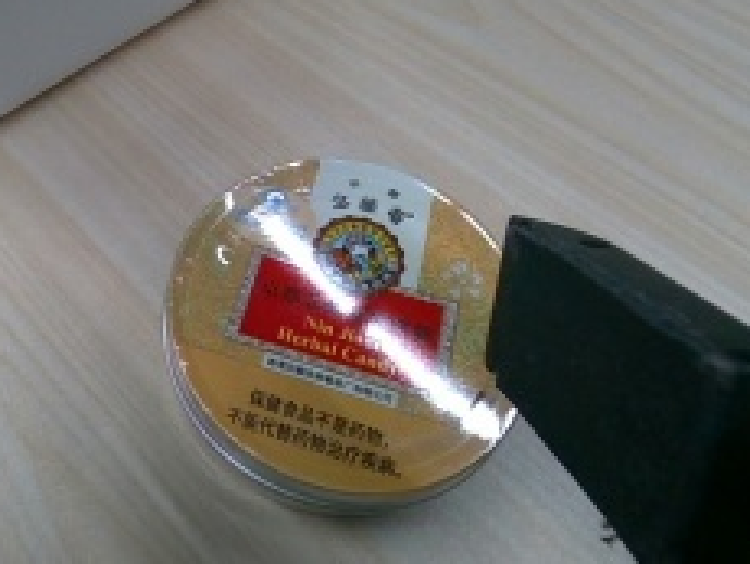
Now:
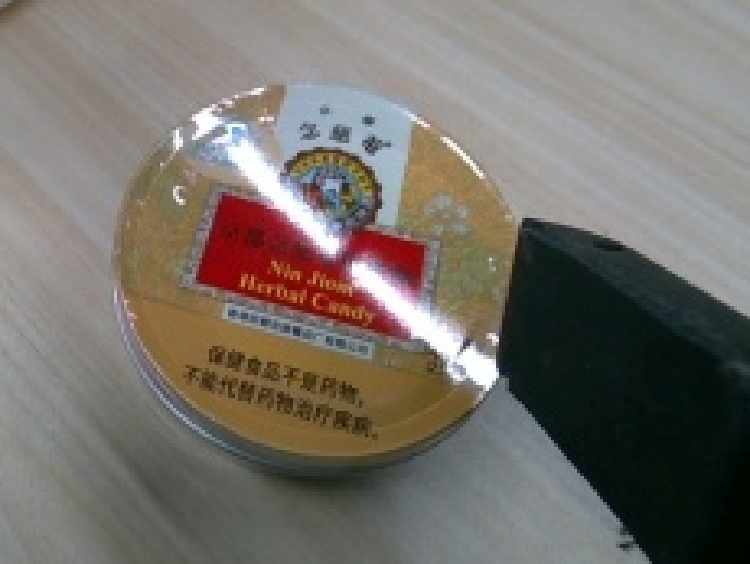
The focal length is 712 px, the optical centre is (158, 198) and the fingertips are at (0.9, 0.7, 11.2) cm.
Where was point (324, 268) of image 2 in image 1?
[353, 325]
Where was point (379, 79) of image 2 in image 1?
[403, 155]
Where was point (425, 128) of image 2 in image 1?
[444, 202]
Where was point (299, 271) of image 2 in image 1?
[331, 326]
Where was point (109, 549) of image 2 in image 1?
out of view
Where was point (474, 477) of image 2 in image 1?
[488, 521]
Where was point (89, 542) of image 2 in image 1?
out of view
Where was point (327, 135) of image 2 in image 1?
[356, 205]
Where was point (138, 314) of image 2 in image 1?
[189, 360]
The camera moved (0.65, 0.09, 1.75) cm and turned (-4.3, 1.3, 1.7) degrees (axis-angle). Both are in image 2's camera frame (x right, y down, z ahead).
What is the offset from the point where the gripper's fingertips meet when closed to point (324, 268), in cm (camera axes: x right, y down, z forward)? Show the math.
In image 1: (353, 325)
Lens distortion: small
Without the rotation = (353, 325) rotated by (4.3, -1.3, -1.7) degrees = (337, 264)
Shift in x = 337 - 324 = 13 px
Pixels from centre = 337 - 158 = 179 px
Depth = (focal length * move right - pixels from centre * move ahead) / shift = (712 * 0.65 - 179 * 1.75) / 13 = (462.8 - 313.25) / 13 = 149.55 / 13 = 11.5 cm
Right of the camera = (x - centre x) * depth / focal length = (324 - 158) * 11.5 / 712 = 2.7 cm
Down from the camera = (y - centre y) * depth / focal length = (268 - 198) * 11.5 / 712 = 1.1 cm
Offset = (right, down, depth) - fingertips = (2.7, 1.1, 11.5) - (0.9, 0.7, 11.2) = (1.8, 0.4, 0.3) cm
Between the fingers? yes
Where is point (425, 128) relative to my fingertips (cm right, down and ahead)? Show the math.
In image 1: (444, 202)
Lens distortion: small
Without the rotation = (444, 202) rotated by (4.3, -1.3, -1.7) degrees = (425, 140)
Shift in y = 140 - 128 = 12 px
Pixels from centre = 140 - 198 = -58 px
Depth = (focal length * move down - pixels from centre * move ahead) / shift = (712 * 0.09 - (-58) * 1.75) / 12 = (64.08 - (-101.5)) / 12 = 165.58 / 12 = 13.8 cm
Right of the camera = (x - centre x) * depth / focal length = (425 - 158) * 13.8 / 712 = 5.2 cm
Down from the camera = (y - centre y) * depth / focal length = (128 - 198) * 13.8 / 712 = -1.4 cm
Offset = (right, down, depth) - fingertips = (5.2, -1.4, 13.8) - (0.9, 0.7, 11.2) = (4.3, -2.1, 2.6) cm
Between the fingers? no
